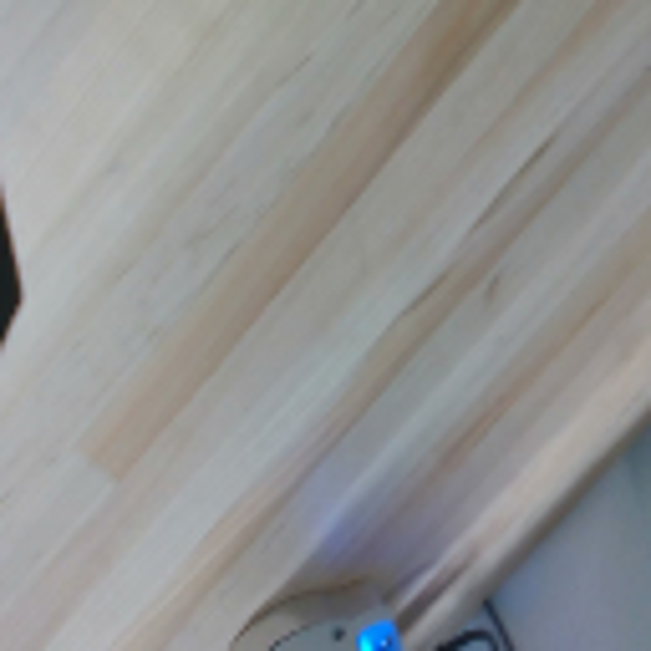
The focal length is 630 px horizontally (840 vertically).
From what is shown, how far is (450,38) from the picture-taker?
317mm

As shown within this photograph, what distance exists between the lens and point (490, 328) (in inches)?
16.72

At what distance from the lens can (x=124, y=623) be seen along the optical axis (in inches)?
16.05

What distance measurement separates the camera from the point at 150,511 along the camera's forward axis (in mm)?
378

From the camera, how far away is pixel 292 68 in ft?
0.97

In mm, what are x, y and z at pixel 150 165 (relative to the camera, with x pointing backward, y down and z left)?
(-289, -54, 81)

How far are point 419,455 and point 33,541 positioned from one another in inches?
9.89

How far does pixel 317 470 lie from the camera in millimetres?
419

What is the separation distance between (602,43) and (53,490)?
355 mm

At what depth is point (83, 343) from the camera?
12.42 inches

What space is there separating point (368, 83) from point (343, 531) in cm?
24.7

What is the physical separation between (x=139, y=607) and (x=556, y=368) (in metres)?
0.32

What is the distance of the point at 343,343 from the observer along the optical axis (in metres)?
0.38

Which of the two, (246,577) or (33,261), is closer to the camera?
(33,261)

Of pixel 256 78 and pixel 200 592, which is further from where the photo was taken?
pixel 200 592

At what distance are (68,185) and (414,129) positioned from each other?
17.3 cm

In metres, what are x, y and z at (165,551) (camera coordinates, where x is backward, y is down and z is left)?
(-0.397, 0.107, 0.101)

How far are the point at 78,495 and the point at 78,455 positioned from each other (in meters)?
0.02

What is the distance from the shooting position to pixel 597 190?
40.4cm

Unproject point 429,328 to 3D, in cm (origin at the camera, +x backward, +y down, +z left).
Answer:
(-40.3, 0.2, -6.6)
